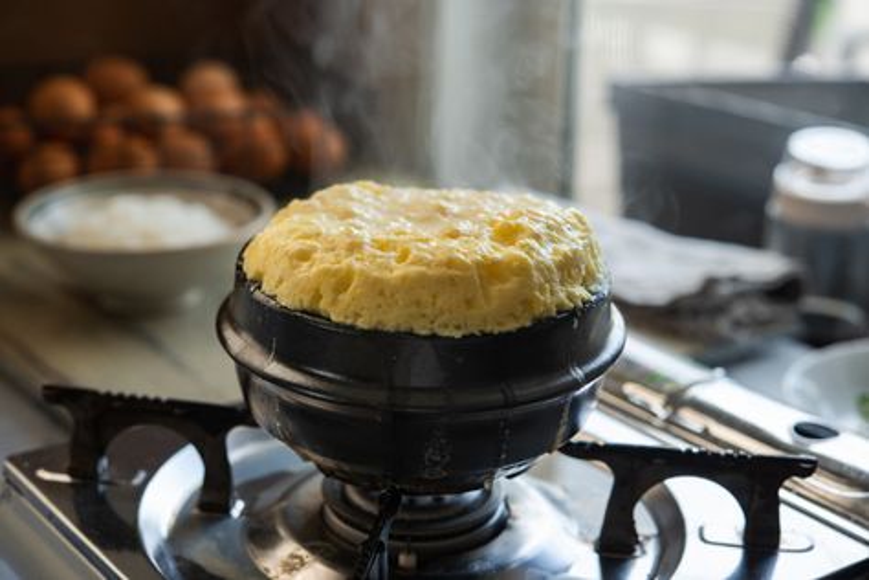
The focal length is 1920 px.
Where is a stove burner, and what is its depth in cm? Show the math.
Pixel: (415, 518)
Opposite edges: (323, 514), (505, 524)
Span in the image = sqrt((505 - 323)^2 + (524 - 514)^2) = 182 px
Real span ≈ 6.8 cm
Depth = focal length * real span / span in the image = 1920 * 6.8 / 182 = 71.7 cm
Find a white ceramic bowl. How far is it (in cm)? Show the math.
Pixel: (149, 265)
Opposite edges: (24, 237), (266, 221)
Span in the image = sqrt((266 - 24)^2 + (237 - 221)^2) = 243 px
Real span ≈ 12.3 cm
Depth = focal length * real span / span in the image = 1920 * 12.3 / 243 = 97.2 cm
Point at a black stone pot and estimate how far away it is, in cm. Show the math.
Pixel: (417, 390)
Opposite edges: (241, 382), (593, 401)
Span in the image = sqrt((593 - 241)^2 + (401 - 382)^2) = 353 px
Real span ≈ 12.2 cm
Depth = focal length * real span / span in the image = 1920 * 12.2 / 353 = 66.4 cm
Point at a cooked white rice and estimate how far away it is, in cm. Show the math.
Pixel: (131, 223)
Opposite edges: (33, 224), (231, 228)
Span in the image = sqrt((231 - 33)^2 + (228 - 224)^2) = 198 px
Real span ≈ 10.3 cm
Depth = focal length * real span / span in the image = 1920 * 10.3 / 198 = 99.9 cm
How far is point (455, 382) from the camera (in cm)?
65.5
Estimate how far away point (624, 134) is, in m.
1.140
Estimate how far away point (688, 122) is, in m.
1.116
